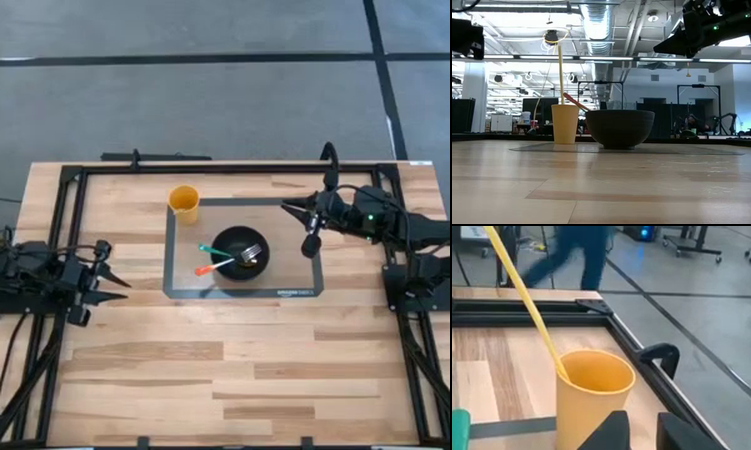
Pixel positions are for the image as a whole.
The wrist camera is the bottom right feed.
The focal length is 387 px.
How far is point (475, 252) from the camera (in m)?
3.46
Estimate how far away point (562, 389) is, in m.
0.37
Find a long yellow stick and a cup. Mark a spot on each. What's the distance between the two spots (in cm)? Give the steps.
Long yellow stick: pixel (523, 287), depth ≈ 31.6 cm
Cup: pixel (595, 402), depth ≈ 35.9 cm
Difference across the image ≈ 11.5 cm
Depth difference = 35.9 − 31.6 = 4.3 cm
Total distance = √(difference across the image² + depth difference²) = √(11.5² + 4.3²) = 12.3 cm
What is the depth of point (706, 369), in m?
2.44
